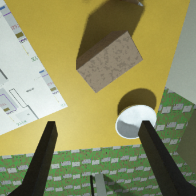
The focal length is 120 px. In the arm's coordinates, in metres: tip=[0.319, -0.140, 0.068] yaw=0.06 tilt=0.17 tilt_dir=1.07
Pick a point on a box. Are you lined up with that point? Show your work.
Box: at (108, 59)
Where the gripper would land: (86, 78)
Gap right in the picture ≈ 0.024 m
Gap up in the picture ≈ 0.052 m
Picture right, in the arm's axes = (cos(yaw), sin(yaw)) = (cos(0.06), sin(0.06)) = (0.998, 0.060)
Picture up, in the arm's axes = (-sin(yaw), cos(yaw)) = (-0.060, 0.998)
Move = gap right × picture right + gap up × picture up = 0.024 × (0.998, 0.060) + 0.052 × (-0.060, 0.998) = (0.021, 0.053) m
Goal = tip + move = (0.319, -0.140) + (0.021, 0.053) = (0.340, -0.087) m
Distance to move = √(0.021² + 0.053²) = 0.057 m
Lined up (within 0.02 m)? 0.057 ≥ 0.02, so no
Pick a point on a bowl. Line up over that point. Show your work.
Bowl: at (134, 120)
Where the gripper would land: (86, 78)
Gap right in the picture ≈ 0.118 m
Gap up in the picture ≈ -0.112 m
Picture right, in the arm's axes = (cos(yaw), sin(yaw)) = (cos(0.06), sin(0.06)) = (0.998, 0.060)
Picture up, in the arm's axes = (-sin(yaw), cos(yaw)) = (-0.060, 0.998)
Move = gap right × picture right + gap up × picture up = 0.118 × (0.998, 0.060) + (-0.112) × (-0.060, 0.998) = (0.124, -0.105) m
Goal = tip + move = (0.319, -0.140) + (0.124, -0.105) = (0.443, -0.245) m
Distance to move = √(0.124² + (-0.105)²) = 0.162 m
Lined up already (within 0.02 m)? 0.162 ≥ 0.02, so no
